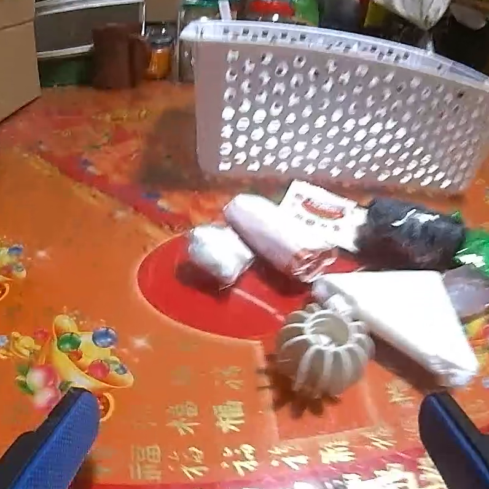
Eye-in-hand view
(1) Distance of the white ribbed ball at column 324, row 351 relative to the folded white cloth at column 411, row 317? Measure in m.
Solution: Best guess: 0.063 m.
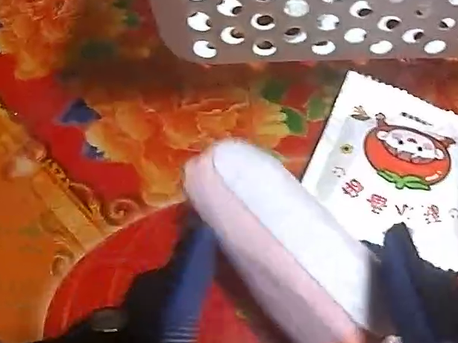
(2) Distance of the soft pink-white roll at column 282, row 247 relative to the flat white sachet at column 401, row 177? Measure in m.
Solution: Best guess: 0.056 m.
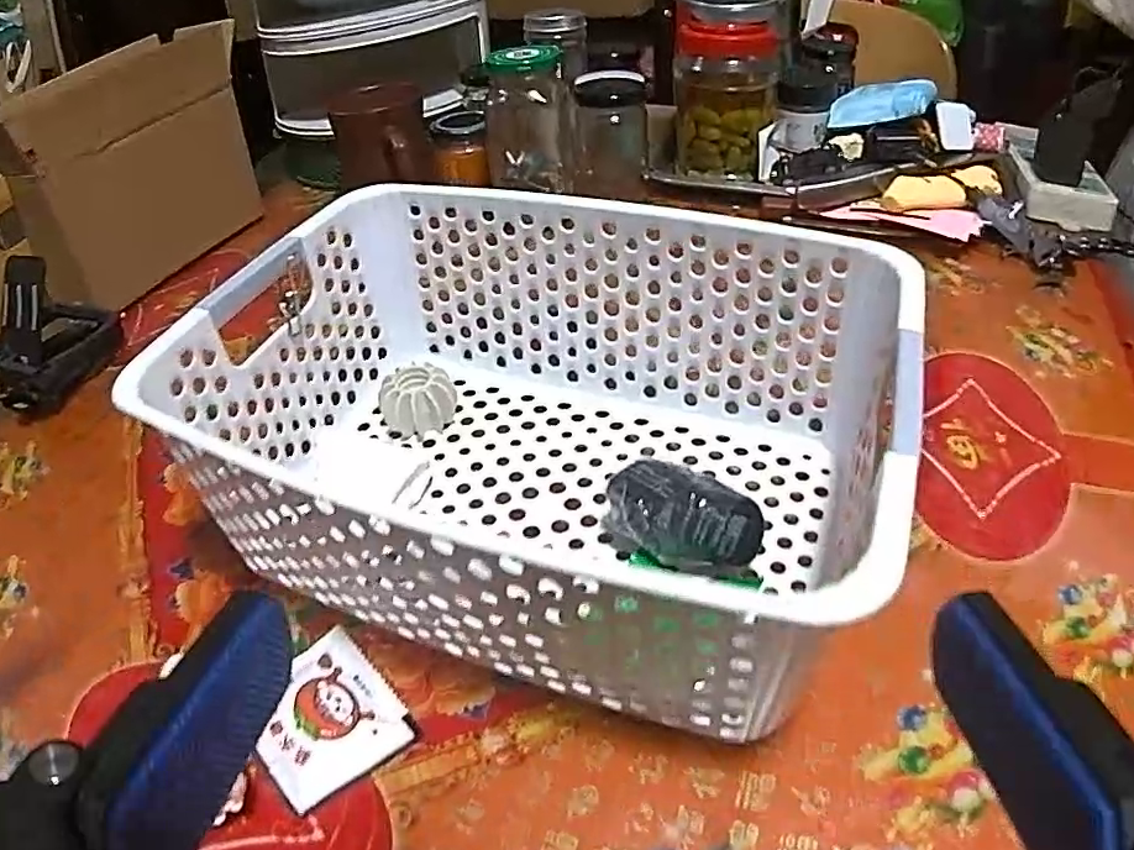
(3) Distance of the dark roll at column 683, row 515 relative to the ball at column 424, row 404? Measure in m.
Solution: Best guess: 0.164 m.
